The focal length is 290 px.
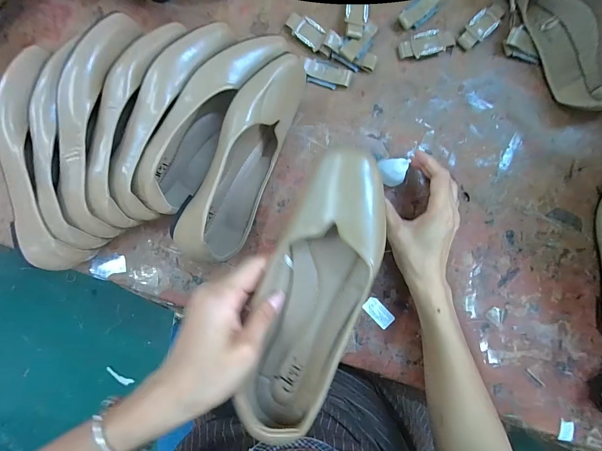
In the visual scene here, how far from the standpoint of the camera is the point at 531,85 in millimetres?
367

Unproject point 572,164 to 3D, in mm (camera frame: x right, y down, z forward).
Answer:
(341, -77, 369)

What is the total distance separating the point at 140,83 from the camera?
295 mm

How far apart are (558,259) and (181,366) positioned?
1.428ft

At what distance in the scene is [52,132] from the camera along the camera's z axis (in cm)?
29.2

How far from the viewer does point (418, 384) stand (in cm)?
35.1

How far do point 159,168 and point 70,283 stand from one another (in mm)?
1039

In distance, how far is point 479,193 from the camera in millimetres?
365

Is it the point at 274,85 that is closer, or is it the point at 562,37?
the point at 274,85

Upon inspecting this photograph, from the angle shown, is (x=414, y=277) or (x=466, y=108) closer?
(x=414, y=277)

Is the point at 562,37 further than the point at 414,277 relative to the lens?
Yes

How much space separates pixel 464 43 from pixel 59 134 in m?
0.465

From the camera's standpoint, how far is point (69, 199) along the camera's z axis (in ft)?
0.948

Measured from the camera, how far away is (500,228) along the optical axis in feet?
1.197

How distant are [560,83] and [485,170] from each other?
140mm

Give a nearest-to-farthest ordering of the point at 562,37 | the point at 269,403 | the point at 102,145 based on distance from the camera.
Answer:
the point at 269,403, the point at 102,145, the point at 562,37

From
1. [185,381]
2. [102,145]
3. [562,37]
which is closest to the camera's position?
[185,381]

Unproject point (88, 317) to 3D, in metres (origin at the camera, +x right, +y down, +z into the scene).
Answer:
(-0.781, 0.338, 1.081)

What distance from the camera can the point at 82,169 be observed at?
11.26 inches

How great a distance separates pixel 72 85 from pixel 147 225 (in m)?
0.162

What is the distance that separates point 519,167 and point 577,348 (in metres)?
0.232

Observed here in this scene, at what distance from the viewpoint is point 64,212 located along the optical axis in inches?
11.45

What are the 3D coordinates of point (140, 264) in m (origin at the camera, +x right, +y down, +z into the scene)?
(-0.199, 0.049, 0.364)
